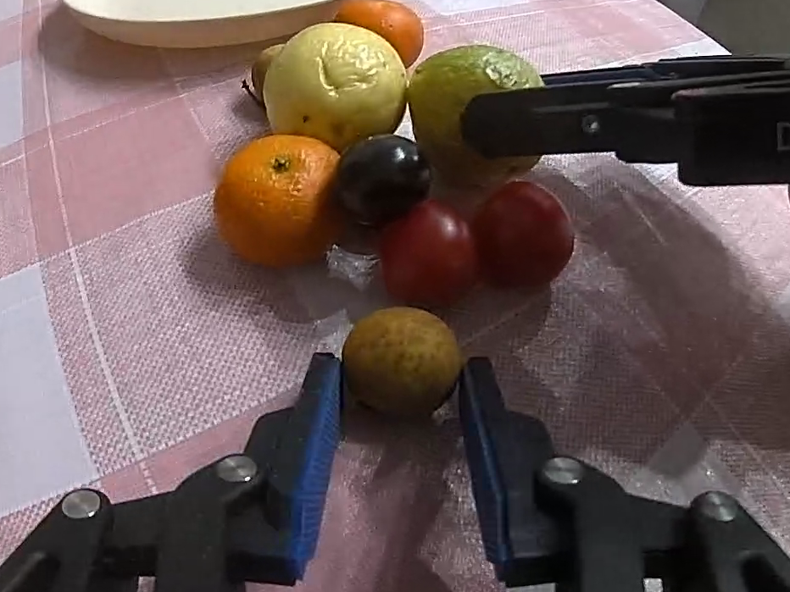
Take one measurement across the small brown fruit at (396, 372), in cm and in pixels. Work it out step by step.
Real size ≈ 3.2 cm
Edges: (380, 414), (421, 309)
Size in the image = √((421 - 380)² + (414 - 309)²) = 113 px
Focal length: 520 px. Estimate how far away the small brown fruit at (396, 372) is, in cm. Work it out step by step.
Depth = focal length × real size / size in the image = 520 × 3.2 / 113 = 14.7 cm
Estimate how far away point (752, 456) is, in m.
0.152
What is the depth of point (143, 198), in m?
0.200
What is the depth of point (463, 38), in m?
0.323
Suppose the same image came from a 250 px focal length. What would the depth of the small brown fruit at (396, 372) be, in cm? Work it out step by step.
Depth = focal length × real size / size in the image = 250 × 3.2 / 113 = 7.1 cm
